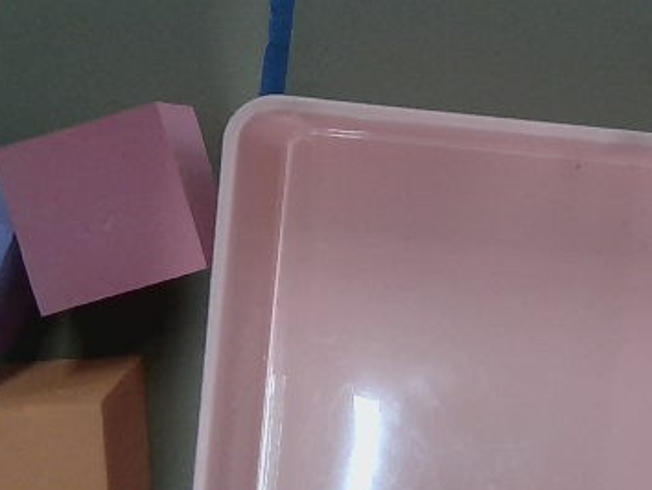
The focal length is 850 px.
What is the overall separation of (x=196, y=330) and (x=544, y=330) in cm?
14.7

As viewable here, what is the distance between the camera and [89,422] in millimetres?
315

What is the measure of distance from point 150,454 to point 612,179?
22.8cm

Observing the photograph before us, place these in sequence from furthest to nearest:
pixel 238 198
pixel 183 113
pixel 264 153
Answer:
pixel 183 113, pixel 264 153, pixel 238 198

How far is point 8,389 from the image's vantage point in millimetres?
335

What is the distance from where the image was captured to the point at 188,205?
0.989ft

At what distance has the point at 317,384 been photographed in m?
0.366

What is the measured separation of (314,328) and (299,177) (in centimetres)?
6.4

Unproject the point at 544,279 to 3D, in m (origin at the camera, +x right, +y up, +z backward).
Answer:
(0.092, -0.014, -0.355)

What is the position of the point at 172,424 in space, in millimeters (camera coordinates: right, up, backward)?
(-65, -76, -373)

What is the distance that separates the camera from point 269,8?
0.345 meters

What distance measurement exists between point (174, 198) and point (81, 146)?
0.118ft

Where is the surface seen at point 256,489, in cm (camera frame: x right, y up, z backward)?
(-2.9, -10.3, -37.0)

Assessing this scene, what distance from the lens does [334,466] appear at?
37.1 cm

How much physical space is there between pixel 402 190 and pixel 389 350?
0.224 feet

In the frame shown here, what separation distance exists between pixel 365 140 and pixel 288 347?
0.093 meters

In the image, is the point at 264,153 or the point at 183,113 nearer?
the point at 264,153

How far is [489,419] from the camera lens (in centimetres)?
36.5

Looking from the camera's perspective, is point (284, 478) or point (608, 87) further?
point (284, 478)

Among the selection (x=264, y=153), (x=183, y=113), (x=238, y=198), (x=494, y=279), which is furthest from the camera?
(x=494, y=279)

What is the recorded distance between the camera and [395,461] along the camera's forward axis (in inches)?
14.54

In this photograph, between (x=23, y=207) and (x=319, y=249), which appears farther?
(x=319, y=249)

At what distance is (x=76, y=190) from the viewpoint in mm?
301
